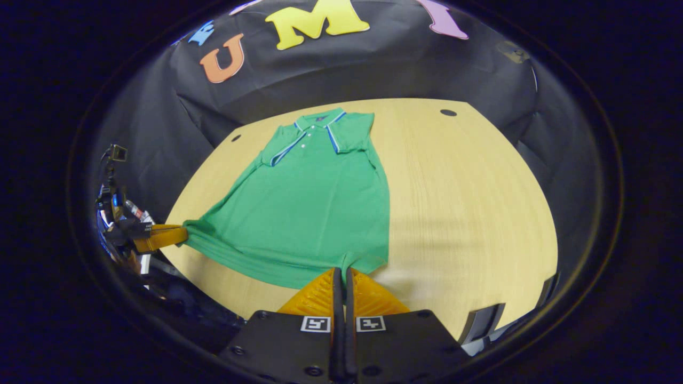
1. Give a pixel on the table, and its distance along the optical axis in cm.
469,213, 20.9 centimetres
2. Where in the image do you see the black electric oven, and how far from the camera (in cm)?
I can't answer that: there isn't a black electric oven in the photo.
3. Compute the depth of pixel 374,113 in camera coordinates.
46.8 centimetres
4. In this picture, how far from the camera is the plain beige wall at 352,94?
The camera can't see the plain beige wall from here.
